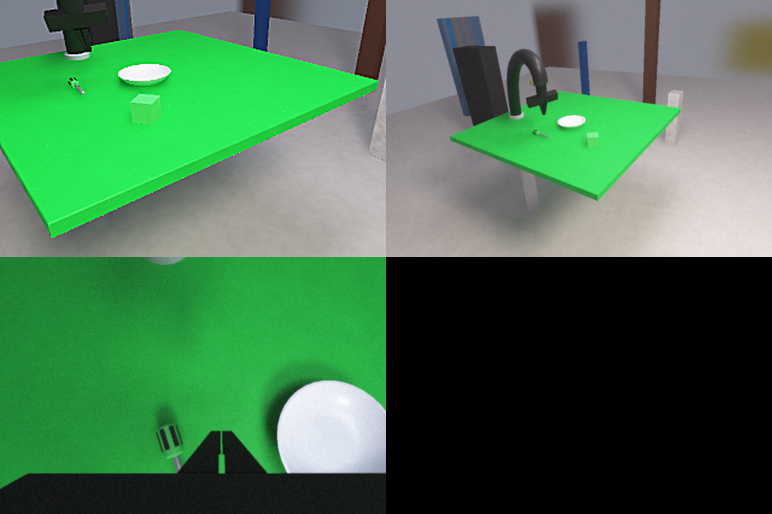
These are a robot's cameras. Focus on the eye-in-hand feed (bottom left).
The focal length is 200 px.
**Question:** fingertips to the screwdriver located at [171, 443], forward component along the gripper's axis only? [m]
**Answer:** About 0.063 m, forward only.

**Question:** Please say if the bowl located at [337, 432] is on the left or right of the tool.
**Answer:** Looks like right.

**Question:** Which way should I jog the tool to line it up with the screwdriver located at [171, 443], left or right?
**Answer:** For the screwdriver located at [171, 443], it's left.

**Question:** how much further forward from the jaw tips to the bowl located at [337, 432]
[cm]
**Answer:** About 10.6 cm along the axis.

